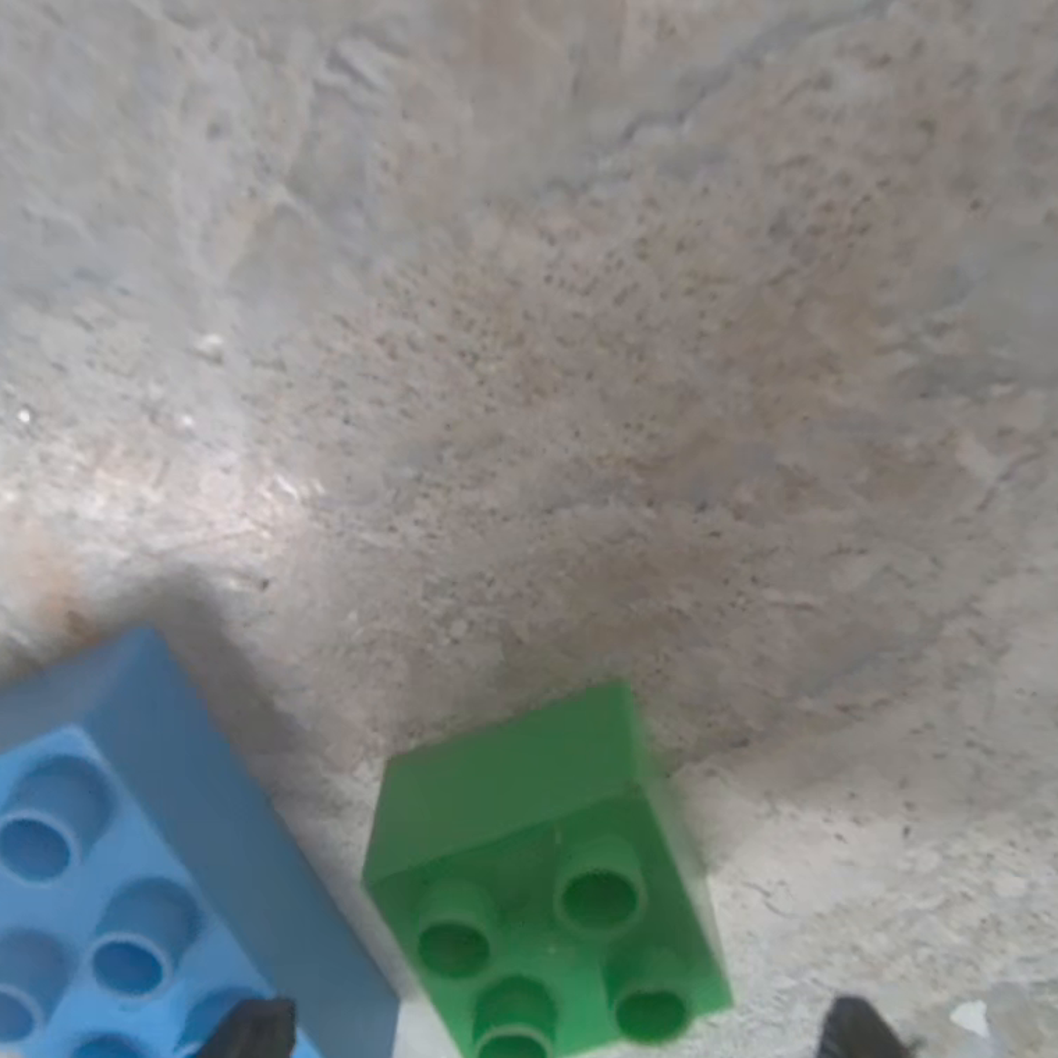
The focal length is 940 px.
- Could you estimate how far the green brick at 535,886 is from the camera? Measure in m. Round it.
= 0.10
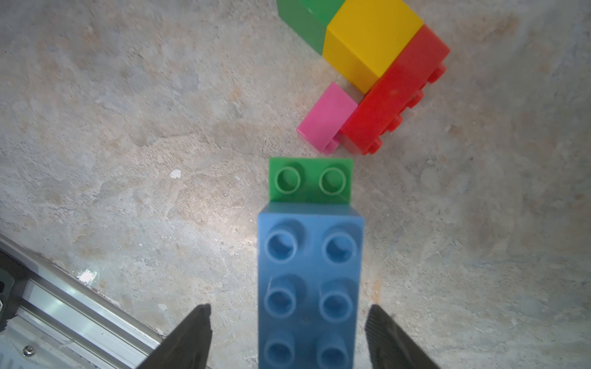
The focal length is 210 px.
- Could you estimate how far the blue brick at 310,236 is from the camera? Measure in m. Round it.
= 0.06
